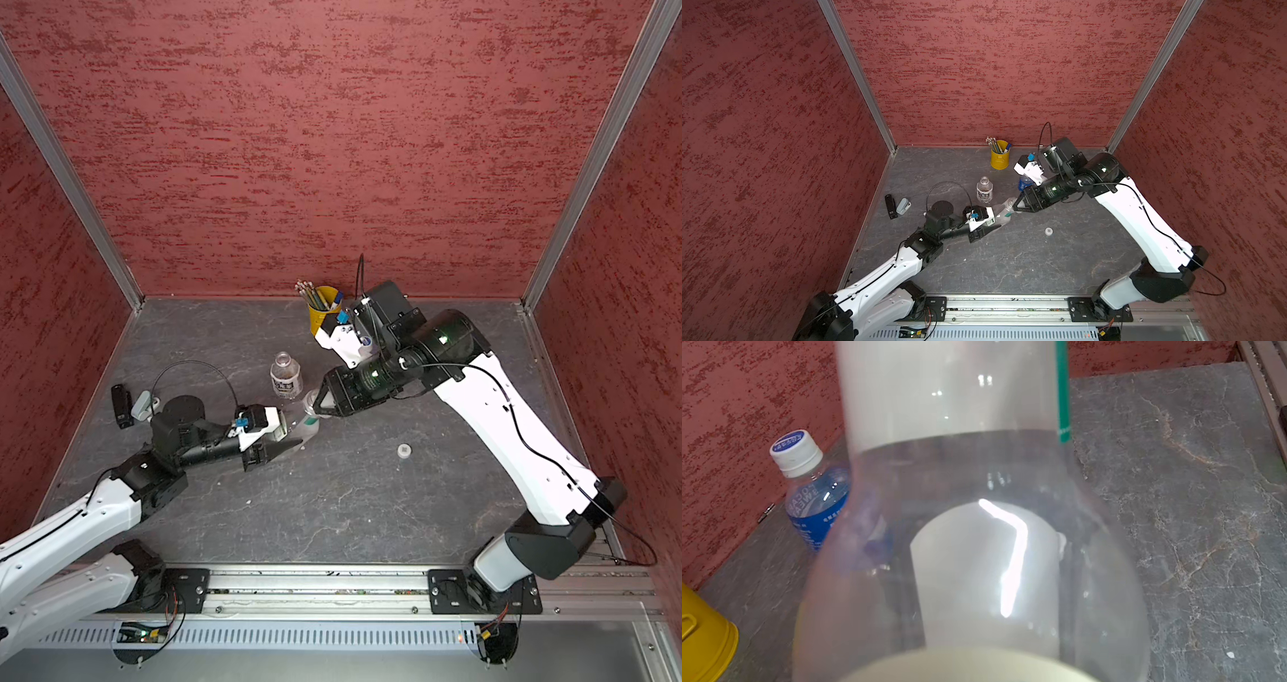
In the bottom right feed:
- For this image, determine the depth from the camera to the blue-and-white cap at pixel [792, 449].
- 10 inches
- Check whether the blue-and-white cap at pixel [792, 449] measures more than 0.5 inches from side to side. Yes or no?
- yes
